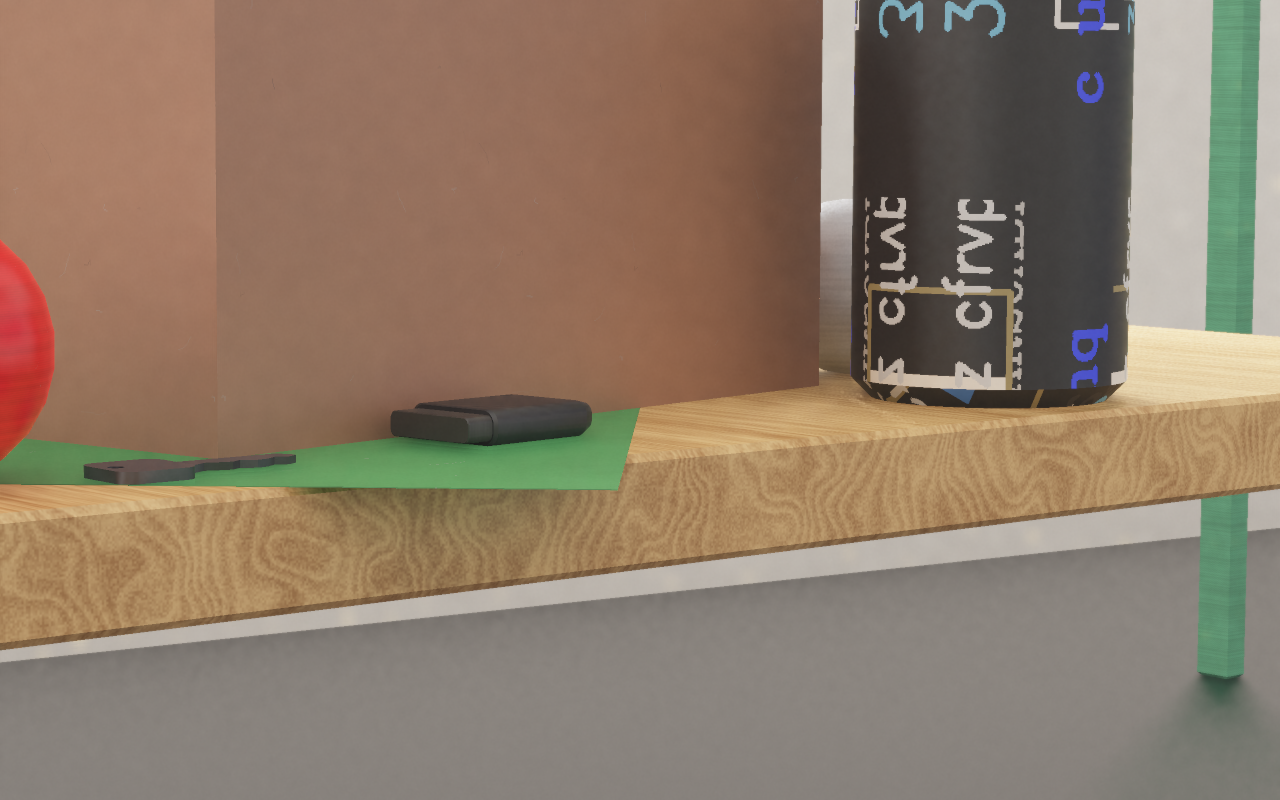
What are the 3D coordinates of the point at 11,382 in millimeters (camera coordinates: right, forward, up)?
(-140, 692, 4)

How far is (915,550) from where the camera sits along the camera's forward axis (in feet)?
16.371

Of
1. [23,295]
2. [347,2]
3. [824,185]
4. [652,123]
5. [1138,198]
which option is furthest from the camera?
[1138,198]

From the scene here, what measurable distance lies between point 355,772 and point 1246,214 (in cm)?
137.5

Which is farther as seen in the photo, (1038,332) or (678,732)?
(678,732)

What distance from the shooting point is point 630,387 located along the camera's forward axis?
898 mm

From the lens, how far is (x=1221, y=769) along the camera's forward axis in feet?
11.467

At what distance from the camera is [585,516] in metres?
0.777

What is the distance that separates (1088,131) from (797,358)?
121mm

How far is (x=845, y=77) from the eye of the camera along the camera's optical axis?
4.829 metres

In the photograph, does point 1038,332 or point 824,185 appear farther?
point 824,185

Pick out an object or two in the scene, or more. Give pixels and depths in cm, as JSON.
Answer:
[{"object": "key", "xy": [174, 469], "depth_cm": 72.5}]

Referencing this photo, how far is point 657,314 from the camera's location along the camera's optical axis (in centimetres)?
90.6

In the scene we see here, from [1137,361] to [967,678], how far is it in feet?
9.821

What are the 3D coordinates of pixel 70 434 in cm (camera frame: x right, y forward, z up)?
(-14.6, 80.2, -0.9)

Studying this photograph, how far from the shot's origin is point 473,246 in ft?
2.756

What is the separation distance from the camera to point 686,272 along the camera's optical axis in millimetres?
916

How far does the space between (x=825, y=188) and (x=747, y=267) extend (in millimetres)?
3904
